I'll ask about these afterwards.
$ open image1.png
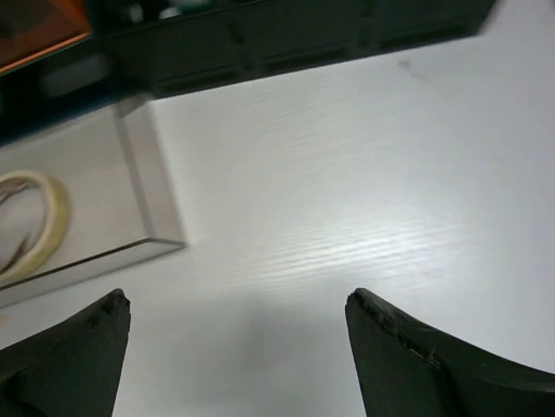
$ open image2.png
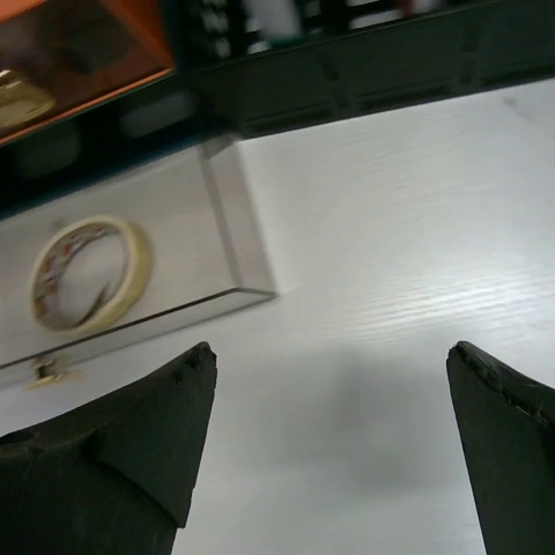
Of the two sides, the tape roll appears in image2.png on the left.
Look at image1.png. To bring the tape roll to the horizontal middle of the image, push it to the right.
